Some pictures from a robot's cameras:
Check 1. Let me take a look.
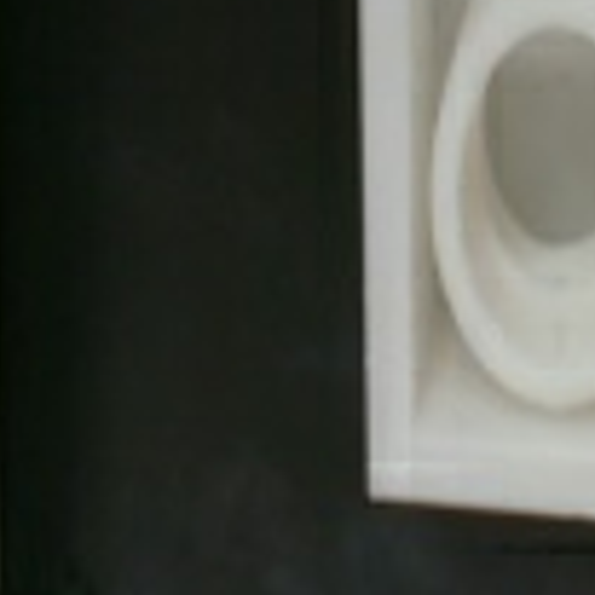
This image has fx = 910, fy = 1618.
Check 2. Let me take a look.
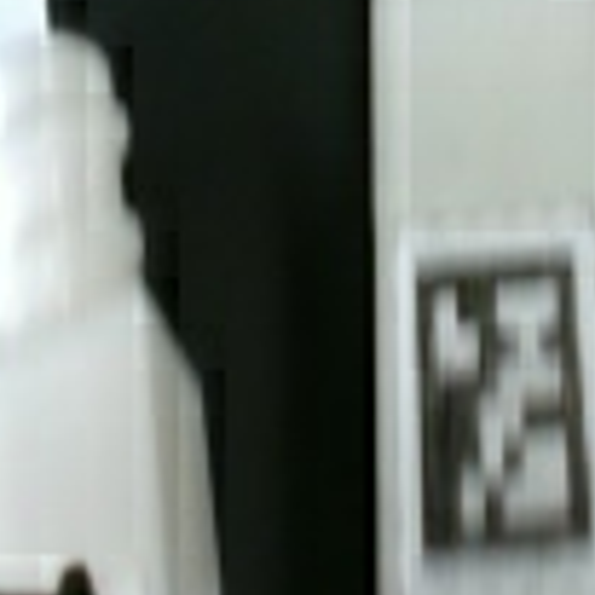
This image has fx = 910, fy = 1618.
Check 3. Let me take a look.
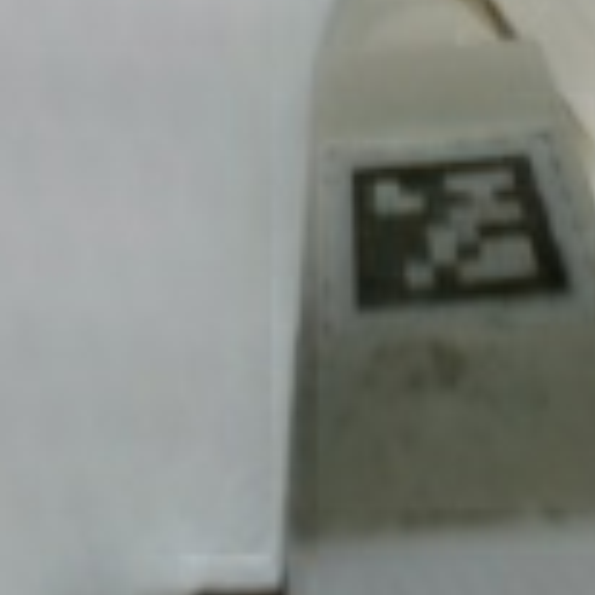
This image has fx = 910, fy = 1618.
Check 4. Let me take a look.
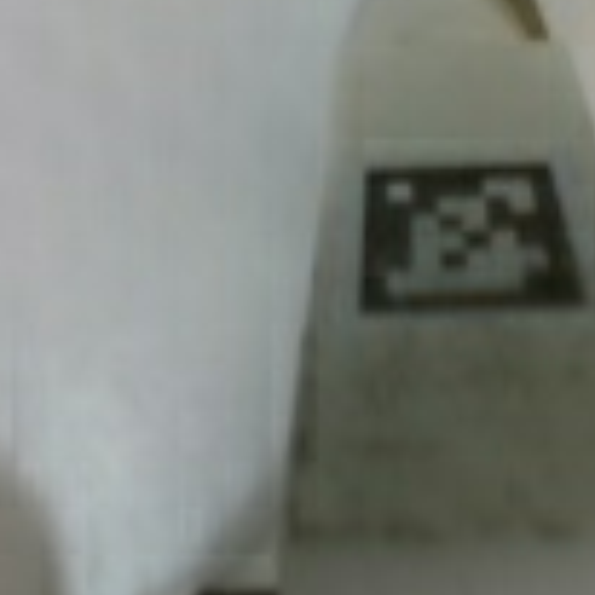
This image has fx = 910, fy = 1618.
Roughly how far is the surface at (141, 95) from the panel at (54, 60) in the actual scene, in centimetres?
Close to 1.4 cm.

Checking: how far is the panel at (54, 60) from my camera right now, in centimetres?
I'd estimate 15.3 cm.

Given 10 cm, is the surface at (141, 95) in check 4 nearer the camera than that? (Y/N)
N.

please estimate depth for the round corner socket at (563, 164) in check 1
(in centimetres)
13.7 cm from the camera.

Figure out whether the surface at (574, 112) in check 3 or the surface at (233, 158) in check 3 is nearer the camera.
The surface at (574, 112) in check 3 is closer.

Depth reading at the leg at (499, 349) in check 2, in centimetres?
About 10.7 cm from the camera.

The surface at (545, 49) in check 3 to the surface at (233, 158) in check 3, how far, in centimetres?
About 5.8 cm apart.

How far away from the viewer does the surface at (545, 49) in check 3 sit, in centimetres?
I'd estimate 12.6 cm.

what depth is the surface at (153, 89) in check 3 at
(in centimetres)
16.0 cm or so.

